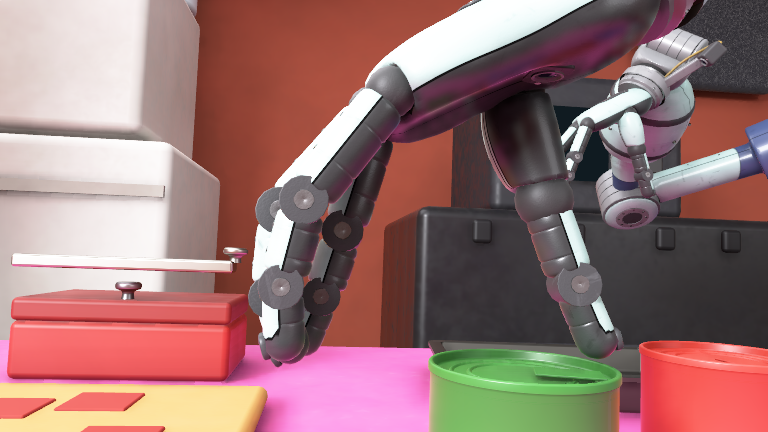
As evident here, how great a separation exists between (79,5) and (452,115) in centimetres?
163.0

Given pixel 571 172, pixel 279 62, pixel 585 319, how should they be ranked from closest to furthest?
1. pixel 585 319
2. pixel 571 172
3. pixel 279 62

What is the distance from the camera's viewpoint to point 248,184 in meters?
2.275

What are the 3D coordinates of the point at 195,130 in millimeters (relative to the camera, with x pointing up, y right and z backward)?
(342, -753, -2268)

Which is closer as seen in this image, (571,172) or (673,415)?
(673,415)

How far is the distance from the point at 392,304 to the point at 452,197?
0.481 m

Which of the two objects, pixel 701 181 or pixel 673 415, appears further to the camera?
pixel 701 181

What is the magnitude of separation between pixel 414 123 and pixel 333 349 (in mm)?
677

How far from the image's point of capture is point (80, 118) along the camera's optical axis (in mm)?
1491

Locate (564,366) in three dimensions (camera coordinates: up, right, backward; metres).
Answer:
(-0.060, 0.072, -0.226)

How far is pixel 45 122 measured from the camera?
1.485 meters

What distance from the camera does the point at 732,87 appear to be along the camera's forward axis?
2.423 m

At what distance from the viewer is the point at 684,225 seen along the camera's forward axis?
1468mm

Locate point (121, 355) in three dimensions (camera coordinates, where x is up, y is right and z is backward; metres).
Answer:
(-0.143, -0.269, -0.582)

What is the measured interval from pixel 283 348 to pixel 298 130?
219.6 centimetres

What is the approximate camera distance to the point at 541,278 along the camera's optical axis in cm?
141.7

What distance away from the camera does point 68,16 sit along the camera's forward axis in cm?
150.6

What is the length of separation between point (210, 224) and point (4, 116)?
71.1 cm

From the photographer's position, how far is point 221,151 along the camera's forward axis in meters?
2.273

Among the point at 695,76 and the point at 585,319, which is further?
the point at 695,76

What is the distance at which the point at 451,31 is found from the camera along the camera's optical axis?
0.588 feet

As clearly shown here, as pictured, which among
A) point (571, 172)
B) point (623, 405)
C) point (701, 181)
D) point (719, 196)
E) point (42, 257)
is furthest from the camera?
point (719, 196)

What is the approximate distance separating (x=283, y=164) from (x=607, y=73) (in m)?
1.449
